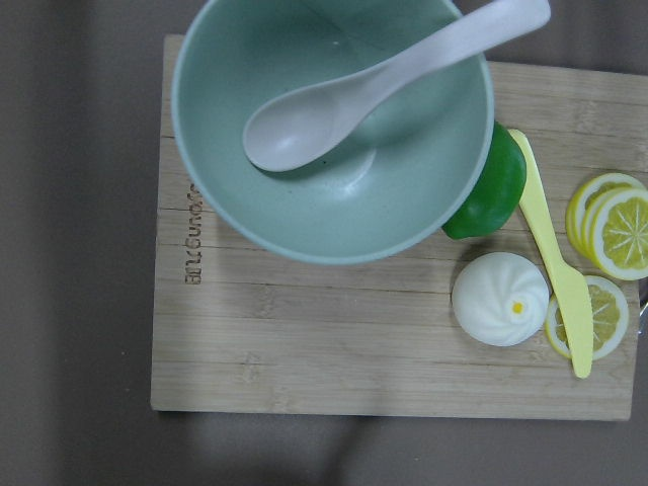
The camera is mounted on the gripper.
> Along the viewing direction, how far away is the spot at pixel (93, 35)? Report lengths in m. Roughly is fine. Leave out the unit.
0.30
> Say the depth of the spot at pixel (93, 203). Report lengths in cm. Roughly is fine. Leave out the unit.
31
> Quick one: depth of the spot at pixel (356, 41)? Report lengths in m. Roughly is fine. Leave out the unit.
0.24
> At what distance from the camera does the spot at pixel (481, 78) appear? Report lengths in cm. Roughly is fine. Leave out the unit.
20
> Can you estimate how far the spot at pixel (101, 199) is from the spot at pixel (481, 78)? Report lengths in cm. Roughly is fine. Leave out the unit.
24
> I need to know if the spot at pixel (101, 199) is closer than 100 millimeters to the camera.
no
